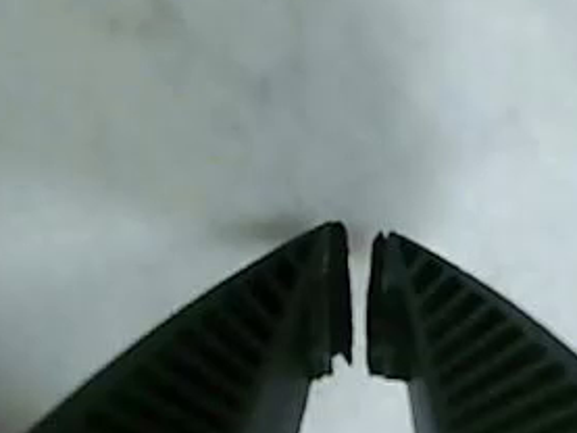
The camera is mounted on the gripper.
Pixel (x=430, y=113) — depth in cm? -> 11.6
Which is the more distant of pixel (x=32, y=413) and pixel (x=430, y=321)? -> pixel (x=32, y=413)
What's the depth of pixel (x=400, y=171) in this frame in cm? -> 12.0
